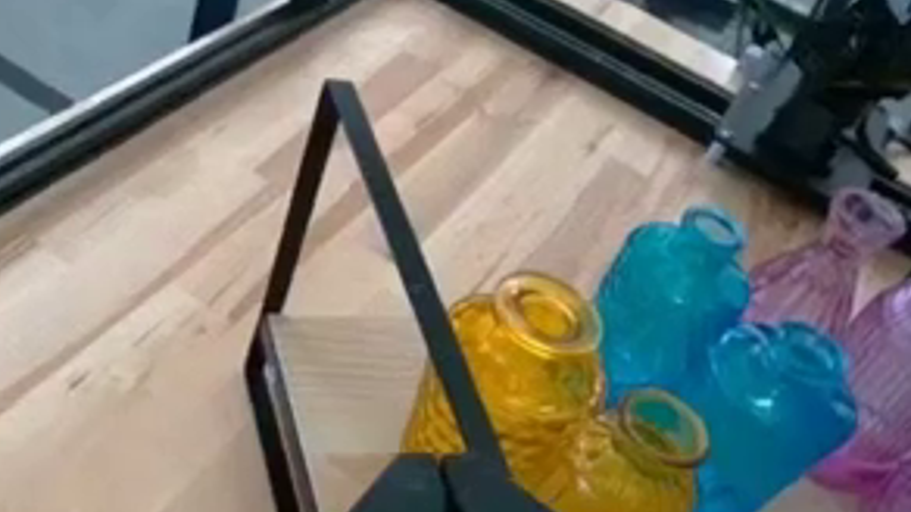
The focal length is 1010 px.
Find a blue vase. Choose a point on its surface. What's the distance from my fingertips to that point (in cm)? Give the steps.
Where the fingertips would meet: pixel (449, 500), depth ~ 11.0 cm
Blue vase: pixel (769, 394), depth ~ 42.4 cm
Ahead = object depth - fingertip depth = 42.4 - 11.0 = 31.4 cm
Right of the fingertips ~ 16.4 cm
Down from the fingertips ~ 1.1 cm
Distance = sqrt(ahead**2 + right**2 + down**2) = sqrt(31.4**2 + 16.4**2 + 1.1**2) = 35.4 cm
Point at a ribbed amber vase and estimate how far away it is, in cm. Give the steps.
Position in the image: (616, 491)
Edge pixels: (577, 429), (691, 511)
Span in the image = sqrt((691 - 577)**2 + (511 - 429)**2) = 140 px
Real span ~ 4.9 cm
Depth = focal length * real span / span in the image = 1010 * 4.9 / 140 = 35.4 cm
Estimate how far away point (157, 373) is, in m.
0.509
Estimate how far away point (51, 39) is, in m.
2.178
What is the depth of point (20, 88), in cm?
202.9
